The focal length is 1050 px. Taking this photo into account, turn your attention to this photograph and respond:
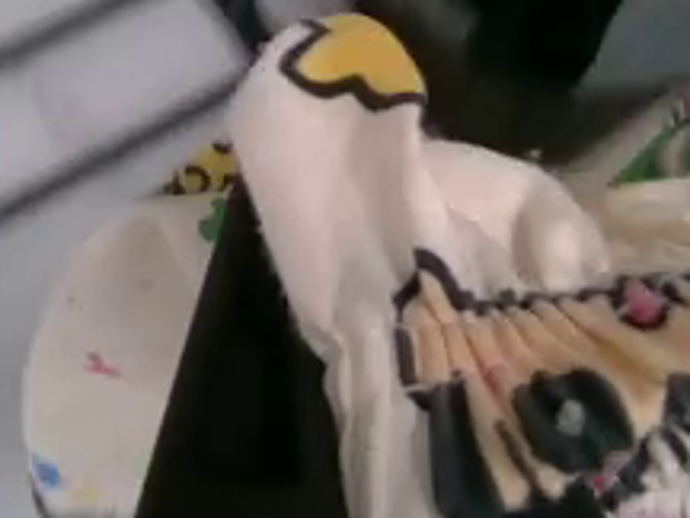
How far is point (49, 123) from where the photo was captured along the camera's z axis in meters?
0.958

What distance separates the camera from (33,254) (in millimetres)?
910

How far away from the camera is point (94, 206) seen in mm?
939

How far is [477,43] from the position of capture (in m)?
0.681

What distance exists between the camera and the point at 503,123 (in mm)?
927

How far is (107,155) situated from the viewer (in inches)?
37.58

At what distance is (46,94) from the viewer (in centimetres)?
96.6
